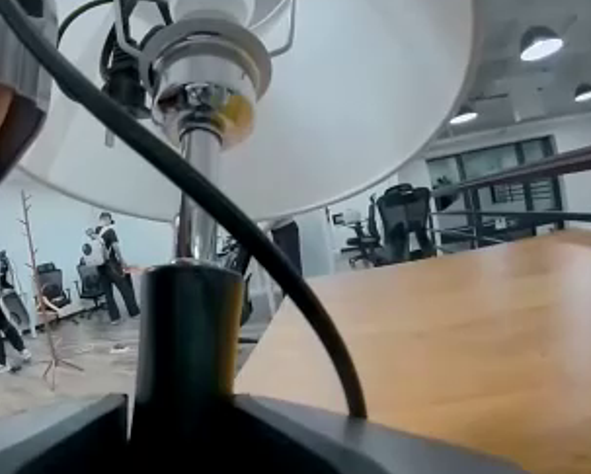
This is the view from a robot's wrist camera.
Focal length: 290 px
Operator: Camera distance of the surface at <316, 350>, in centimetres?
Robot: Approximately 42.6 centimetres.
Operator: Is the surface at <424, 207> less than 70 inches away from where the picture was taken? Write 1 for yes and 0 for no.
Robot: 0
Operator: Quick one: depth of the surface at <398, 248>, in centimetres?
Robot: 279.7 centimetres from the camera.
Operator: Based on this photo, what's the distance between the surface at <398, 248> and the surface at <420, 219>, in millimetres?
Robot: ~326 millimetres
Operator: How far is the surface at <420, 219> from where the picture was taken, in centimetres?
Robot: Close to 280.0 centimetres.
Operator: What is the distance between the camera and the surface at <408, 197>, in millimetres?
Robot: Looks like 2781 millimetres.
